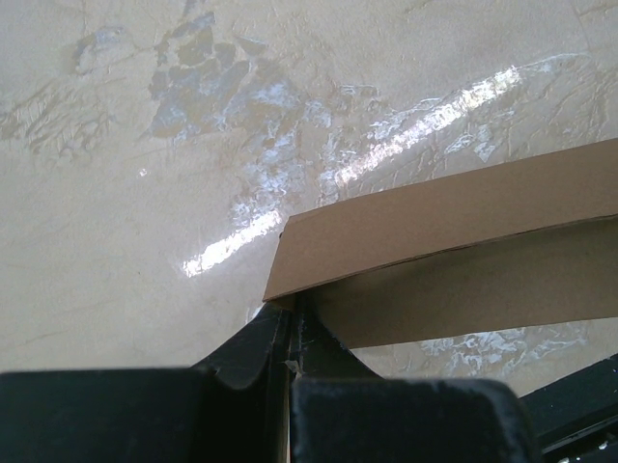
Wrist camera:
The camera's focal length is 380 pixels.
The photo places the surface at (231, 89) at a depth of 24.9 cm.
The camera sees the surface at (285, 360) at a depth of 8.2 cm.
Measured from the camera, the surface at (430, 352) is 23.1 cm away.
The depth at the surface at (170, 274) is 26.2 cm.
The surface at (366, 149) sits 23.4 cm from the camera.
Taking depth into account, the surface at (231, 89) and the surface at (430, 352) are 21.2 cm apart.
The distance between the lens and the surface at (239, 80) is 24.8 cm.
